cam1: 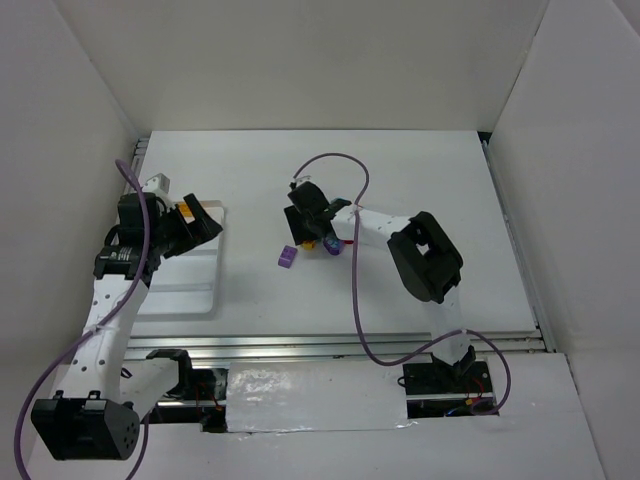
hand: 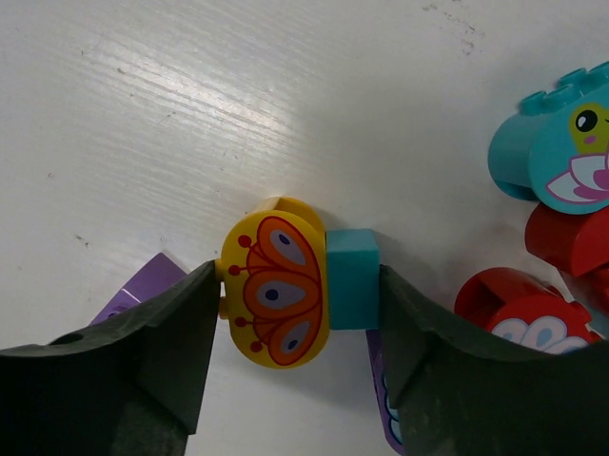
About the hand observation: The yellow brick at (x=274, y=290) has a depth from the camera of 5.4 inches.
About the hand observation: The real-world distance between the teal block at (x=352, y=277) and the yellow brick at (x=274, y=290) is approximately 1.1 inches.
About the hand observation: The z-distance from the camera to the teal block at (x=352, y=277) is 5.3 inches.
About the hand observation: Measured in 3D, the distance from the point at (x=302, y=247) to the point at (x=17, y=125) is 5.2 inches.
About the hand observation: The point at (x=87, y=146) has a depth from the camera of 6.1 inches.
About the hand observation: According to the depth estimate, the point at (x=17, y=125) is 6.1 inches from the camera.
